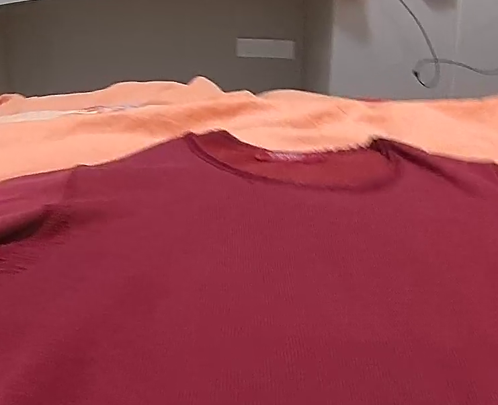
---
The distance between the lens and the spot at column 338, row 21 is one thousand six hundred seventy-five millimetres.
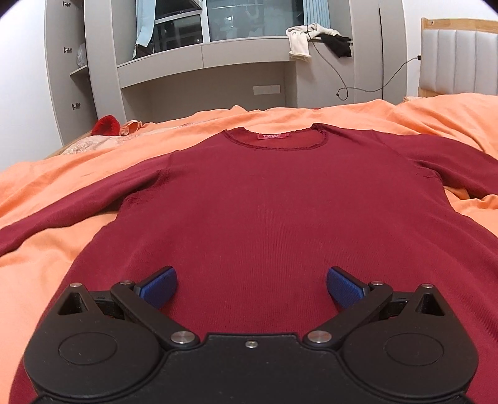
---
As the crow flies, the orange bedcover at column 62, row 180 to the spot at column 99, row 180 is one hundred thirty-six millimetres.
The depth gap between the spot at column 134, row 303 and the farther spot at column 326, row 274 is seventy-four millimetres.
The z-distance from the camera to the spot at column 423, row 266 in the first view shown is two hundred seventy-three millimetres.
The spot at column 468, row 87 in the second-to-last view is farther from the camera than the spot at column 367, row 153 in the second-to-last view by one thousand three hundred twenty millimetres.
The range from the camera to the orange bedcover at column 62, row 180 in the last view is three hundred sixty-seven millimetres.
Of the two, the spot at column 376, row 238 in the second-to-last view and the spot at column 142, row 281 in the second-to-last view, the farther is the spot at column 376, row 238 in the second-to-last view.
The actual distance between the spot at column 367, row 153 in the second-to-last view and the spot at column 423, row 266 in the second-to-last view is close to one hundred ninety-five millimetres.
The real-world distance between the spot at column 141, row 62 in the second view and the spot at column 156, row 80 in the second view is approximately five hundred millimetres.
